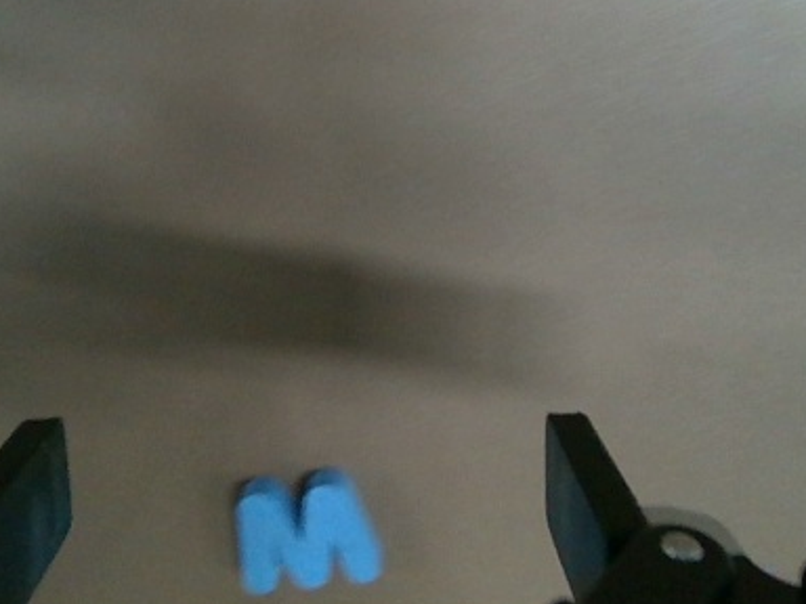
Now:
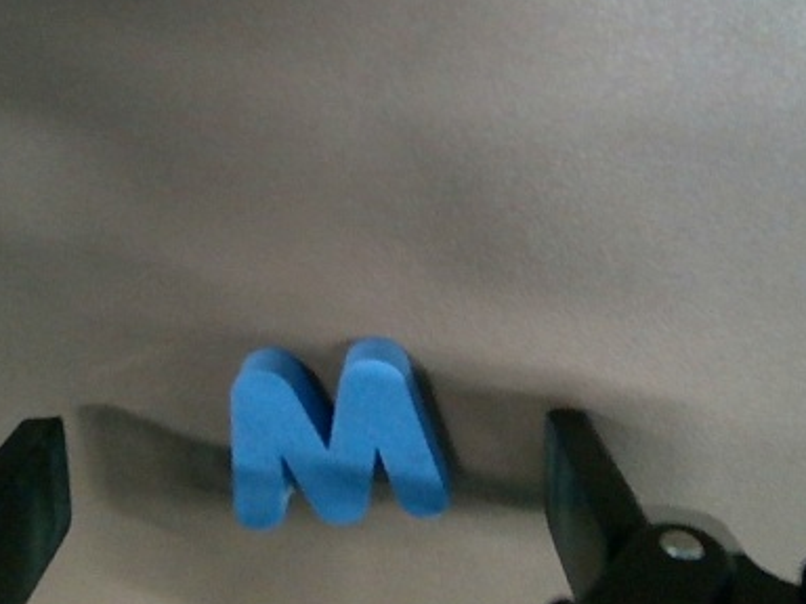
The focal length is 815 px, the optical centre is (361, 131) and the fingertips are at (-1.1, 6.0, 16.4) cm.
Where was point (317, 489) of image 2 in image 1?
[297, 567]
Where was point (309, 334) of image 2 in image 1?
[287, 467]
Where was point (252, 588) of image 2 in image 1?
out of view
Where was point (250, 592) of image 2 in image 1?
out of view
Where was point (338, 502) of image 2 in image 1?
[311, 574]
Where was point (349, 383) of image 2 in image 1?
[315, 500]
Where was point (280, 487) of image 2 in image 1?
[272, 567]
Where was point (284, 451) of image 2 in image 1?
[274, 545]
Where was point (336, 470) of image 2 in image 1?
[309, 555]
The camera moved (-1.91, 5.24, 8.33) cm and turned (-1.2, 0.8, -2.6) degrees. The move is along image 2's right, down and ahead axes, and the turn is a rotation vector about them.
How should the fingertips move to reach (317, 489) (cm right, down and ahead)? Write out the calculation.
Match in image 1: (297, 567)
Lens distortion: too large to triangulate
Estimated depth ~ 14.5 cm
Right of the camera = (x - centre x) * depth / focal length = (317 - 361) * 14.5 / 815 = -0.8 cm
Down from the camera = (y - centre y) * depth / focal length = (489 - 131) * 14.5 / 815 = 6.4 cm
From the fingertips = (right, down, depth) - fingertips = (-0.8, 6.4, 14.5) - (-1.1, 6.0, 16.4) = (0.3, 0.4, -1.9) cm
If I closed now, would that point be between the fingertips? yes
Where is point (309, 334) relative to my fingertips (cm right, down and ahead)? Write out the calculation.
Match in image 1: (287, 467)
Lens distortion: small
Corrected for the turn = (287, 467) rotated by (1.2, -0.8, 2.6) degrees = (261, 444)
Parallax in y = 444 - 334 = 110 px
Pixels from centre = 444 - 131 = 313 px
Depth = (focal length * move down - pixels from centre * move ahead) / parallax = (815 * 5.24 - 313 * 8.33) / 110 = (4270.6 - 2607.29) / 110 = 1663.31 / 110 = 15.1 cm
Right of the camera = (x - centre x) * depth / focal length = (309 - 361) * 15.1 / 815 = -1.0 cm
Down from the camera = (y - centre y) * depth / focal length = (334 - 131) * 15.1 / 815 = 3.8 cm
From the fingertips = (right, down, depth) - fingertips = (-1.0, 3.8, 15.1) - (-1.1, 6.0, 16.4) = (0.1, -2.2, -1.3) cm
If I closed now, would that point be between the fingertips? no
